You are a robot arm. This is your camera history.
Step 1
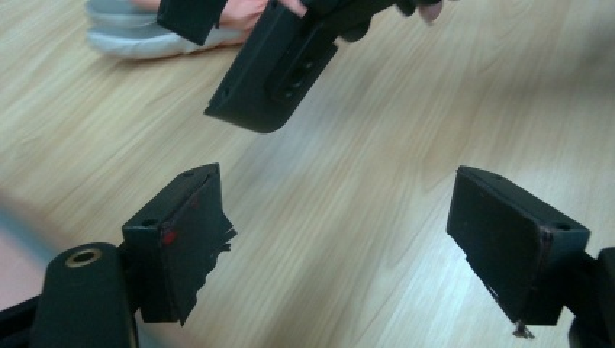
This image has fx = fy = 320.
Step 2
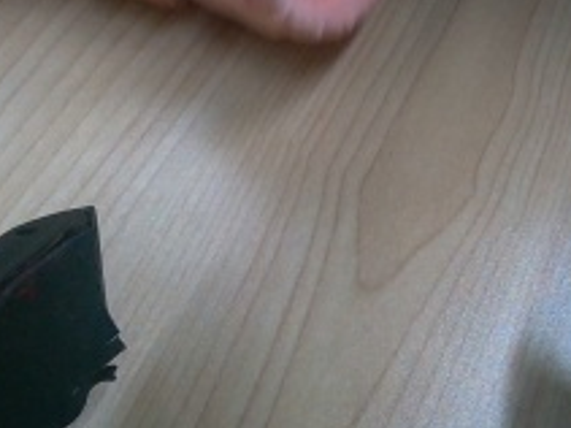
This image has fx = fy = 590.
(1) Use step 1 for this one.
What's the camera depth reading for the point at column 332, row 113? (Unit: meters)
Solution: 0.250 m
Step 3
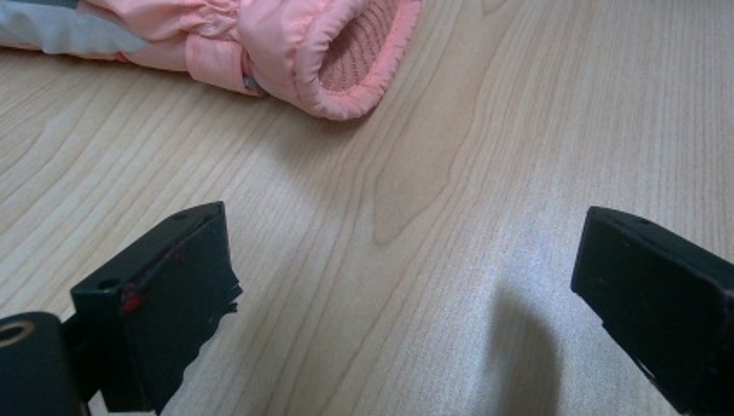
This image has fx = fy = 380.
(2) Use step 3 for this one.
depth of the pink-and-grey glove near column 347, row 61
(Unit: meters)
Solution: 0.132 m
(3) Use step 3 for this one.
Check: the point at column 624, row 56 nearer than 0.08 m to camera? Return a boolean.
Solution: false
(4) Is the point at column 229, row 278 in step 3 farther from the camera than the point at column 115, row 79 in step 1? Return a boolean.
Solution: false
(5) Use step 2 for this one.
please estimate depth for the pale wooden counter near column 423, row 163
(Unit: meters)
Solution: 0.127 m
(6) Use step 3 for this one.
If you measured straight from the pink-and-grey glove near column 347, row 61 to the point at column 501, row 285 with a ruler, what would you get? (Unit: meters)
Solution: 0.090 m
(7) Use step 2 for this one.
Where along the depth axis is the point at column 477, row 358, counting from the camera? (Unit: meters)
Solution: 0.106 m
